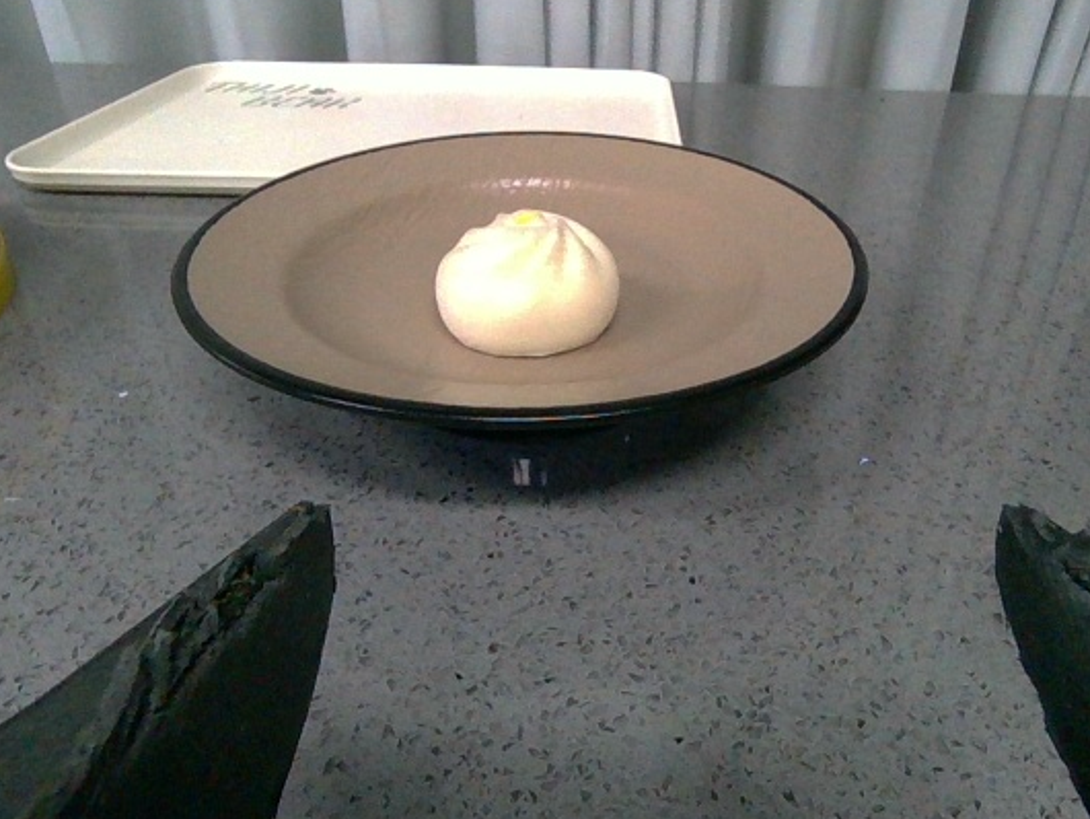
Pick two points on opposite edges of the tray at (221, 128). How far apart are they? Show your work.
Actual size ≈ 38.0 cm
Opposite edges: (64, 127), (677, 127)
Size in the image = 677 - 64 = 613 px
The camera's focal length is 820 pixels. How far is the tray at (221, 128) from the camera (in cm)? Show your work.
Depth = focal length * actual size / size in the image = 820 * 38.0 / 613 = 50.8 cm
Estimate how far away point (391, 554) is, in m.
0.21
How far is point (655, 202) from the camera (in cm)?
34.0
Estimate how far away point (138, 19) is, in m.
0.72
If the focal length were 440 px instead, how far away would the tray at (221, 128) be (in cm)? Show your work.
Depth = focal length * actual size / size in the image = 440 * 38.0 / 613 = 27.3 cm
